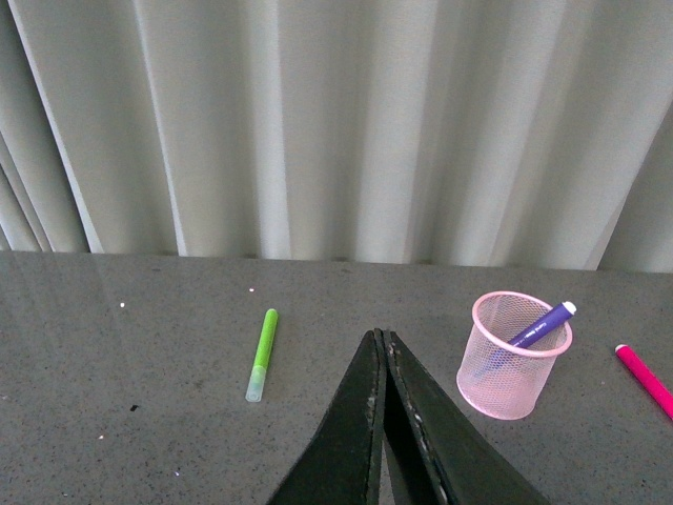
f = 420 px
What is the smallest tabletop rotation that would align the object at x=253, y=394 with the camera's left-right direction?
88 deg
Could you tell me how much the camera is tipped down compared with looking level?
30 deg
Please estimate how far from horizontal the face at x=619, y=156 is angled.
86 deg
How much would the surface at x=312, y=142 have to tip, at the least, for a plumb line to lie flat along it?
4 deg
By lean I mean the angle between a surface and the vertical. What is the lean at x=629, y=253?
1 deg
